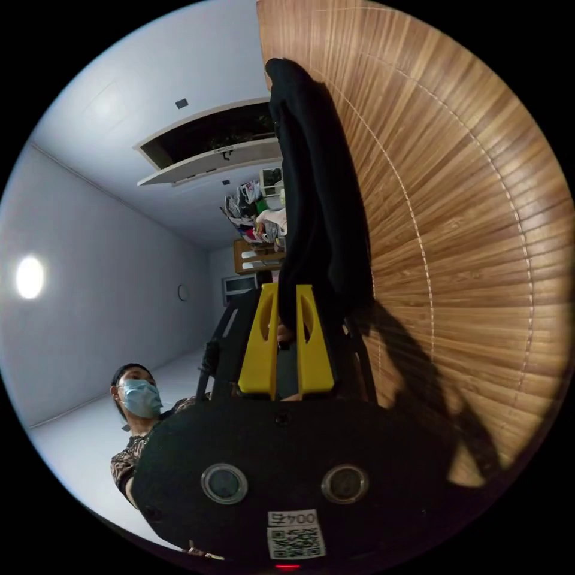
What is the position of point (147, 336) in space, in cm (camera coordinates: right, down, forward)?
(-284.5, 86.6, 257.5)

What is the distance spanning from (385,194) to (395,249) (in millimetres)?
46

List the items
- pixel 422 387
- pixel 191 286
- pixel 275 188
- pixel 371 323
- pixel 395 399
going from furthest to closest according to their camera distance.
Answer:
pixel 191 286
pixel 275 188
pixel 371 323
pixel 395 399
pixel 422 387

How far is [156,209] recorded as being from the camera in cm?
254.3

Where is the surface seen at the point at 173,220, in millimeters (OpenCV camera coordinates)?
(-2691, -1693, 3143)

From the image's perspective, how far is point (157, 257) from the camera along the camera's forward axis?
3.091 m

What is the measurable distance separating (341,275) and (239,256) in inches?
207.00

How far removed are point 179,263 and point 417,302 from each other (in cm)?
500.8

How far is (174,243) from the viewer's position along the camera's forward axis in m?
3.759

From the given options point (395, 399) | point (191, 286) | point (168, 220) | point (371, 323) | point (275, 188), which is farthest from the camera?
point (191, 286)

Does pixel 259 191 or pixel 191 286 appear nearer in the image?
pixel 259 191

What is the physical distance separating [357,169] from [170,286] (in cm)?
453.6

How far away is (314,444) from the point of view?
1.51 inches

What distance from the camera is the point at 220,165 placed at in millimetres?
1874

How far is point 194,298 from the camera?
462.0 centimetres

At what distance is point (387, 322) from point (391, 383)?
0.063 metres

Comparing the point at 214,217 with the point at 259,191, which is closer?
the point at 259,191

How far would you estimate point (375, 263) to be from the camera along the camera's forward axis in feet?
0.490

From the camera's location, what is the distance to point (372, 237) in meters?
0.145

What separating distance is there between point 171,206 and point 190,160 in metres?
1.898

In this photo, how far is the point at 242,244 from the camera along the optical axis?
4958 mm

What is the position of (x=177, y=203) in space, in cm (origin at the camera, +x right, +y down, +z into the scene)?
(-220.8, -177.1, 261.1)

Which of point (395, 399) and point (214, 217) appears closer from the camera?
point (395, 399)
